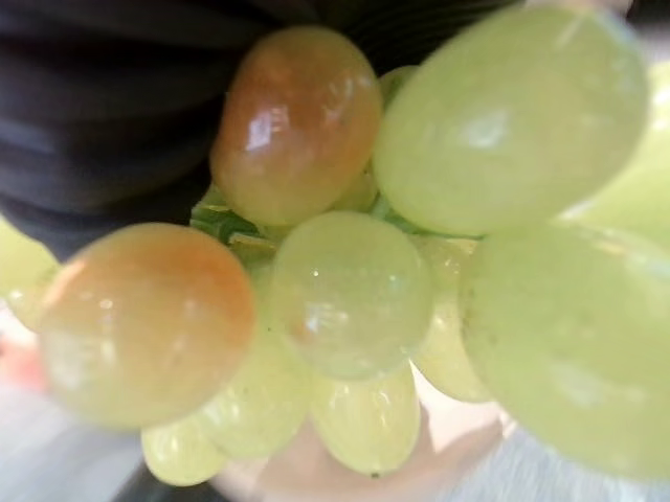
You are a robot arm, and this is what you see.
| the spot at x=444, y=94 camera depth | 2.2 inches |
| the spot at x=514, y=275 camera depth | 2.4 inches |
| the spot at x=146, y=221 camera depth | 2.5 inches |
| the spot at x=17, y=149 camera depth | 2.0 inches |
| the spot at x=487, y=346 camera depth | 2.5 inches |
